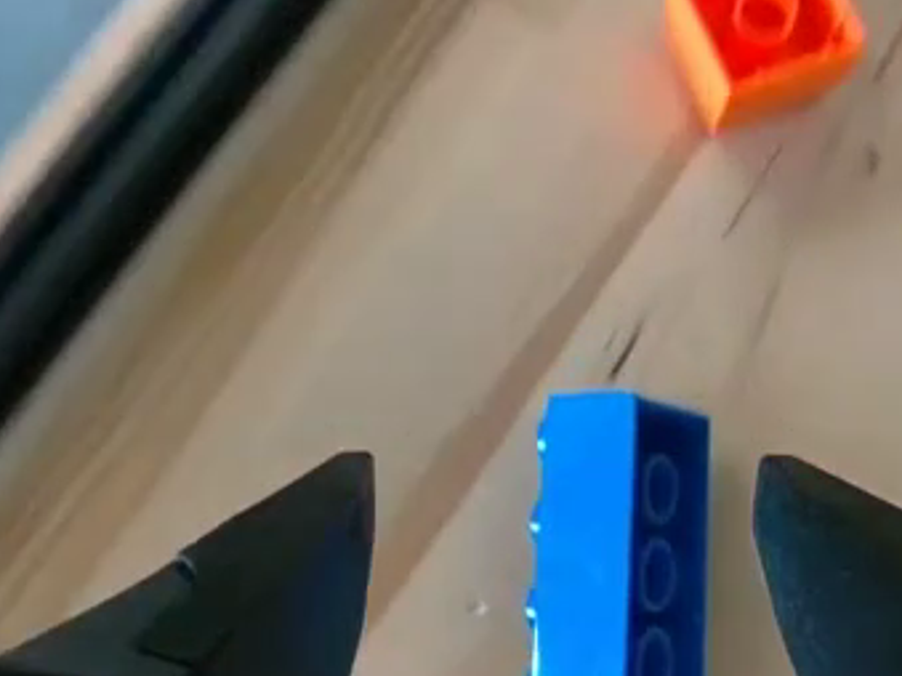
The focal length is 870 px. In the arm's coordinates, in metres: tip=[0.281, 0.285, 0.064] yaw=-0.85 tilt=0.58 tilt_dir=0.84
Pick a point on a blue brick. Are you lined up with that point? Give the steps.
Blue brick: at (618, 573)
Spot straight below the gripper: (579, 514)
Error right in the image: about 0.006 m
Error up in the image: about -0.011 m
Image right, in the arm's axes = (cos(yaw), sin(yaw)) = (cos(-0.85), sin(-0.85)) = (0.660, -0.751)
Image up, in the arm's axes = (-sin(yaw), cos(yaw)) = (0.751, 0.660)
Move = error right * image right + error up * image up = 0.006 * (0.660, -0.751) + (-0.011) * (0.751, 0.660) = (-0.004, -0.012) m
Target = tip + move = (0.281, 0.285) + (-0.004, -0.012) = (0.277, 0.273) m
Distance to move = sqrt((-0.004)^2 + (-0.012)^2) = 0.013 m
Lined up (within 0.02 m)? 0.013 < 0.02, so yes
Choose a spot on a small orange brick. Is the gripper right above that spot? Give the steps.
Small orange brick: at (764, 22)
Spot straight below the gripper: (579, 514)
Error right in the image: about 0.042 m
Error up in the image: about 0.103 m
Image right, in the arm's axes = (cos(yaw), sin(yaw)) = (cos(-0.85), sin(-0.85)) = (0.660, -0.751)
Image up, in the arm's axes = (-sin(yaw), cos(yaw)) = (0.751, 0.660)
Move = error right * image right + error up * image up = 0.042 * (0.660, -0.751) + 0.103 * (0.751, 0.660) = (0.105, 0.036) m
Target = tip + move = (0.281, 0.285) + (0.105, 0.036) = (0.386, 0.321) m
Distance to move = sqrt(0.105^2 + 0.036^2) = 0.111 m
Lined up (within 0.02 m)? 0.111 >= 0.02, so no
